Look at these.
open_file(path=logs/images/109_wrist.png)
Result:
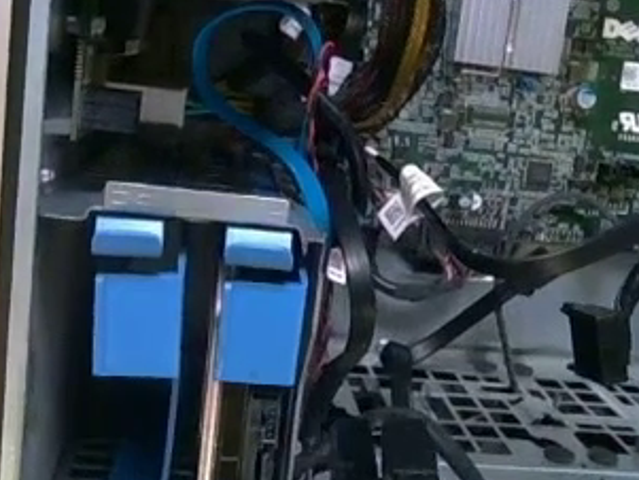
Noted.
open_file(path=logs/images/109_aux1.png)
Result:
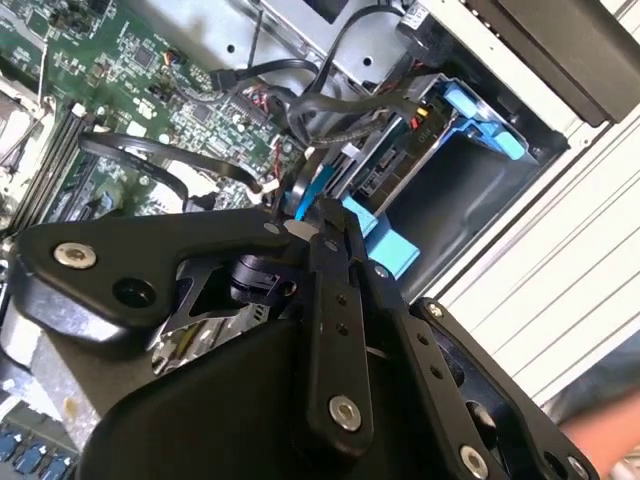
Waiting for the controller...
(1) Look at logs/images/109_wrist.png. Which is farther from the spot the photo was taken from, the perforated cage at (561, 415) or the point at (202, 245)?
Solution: the perforated cage at (561, 415)
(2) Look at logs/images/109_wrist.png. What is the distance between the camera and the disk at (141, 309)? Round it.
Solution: 8 inches
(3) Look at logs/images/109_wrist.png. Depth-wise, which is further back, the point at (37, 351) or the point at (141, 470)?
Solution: the point at (141, 470)
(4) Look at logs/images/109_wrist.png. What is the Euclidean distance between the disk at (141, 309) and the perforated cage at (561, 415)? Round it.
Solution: 8 inches
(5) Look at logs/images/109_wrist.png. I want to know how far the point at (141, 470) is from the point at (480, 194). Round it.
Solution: 7 inches
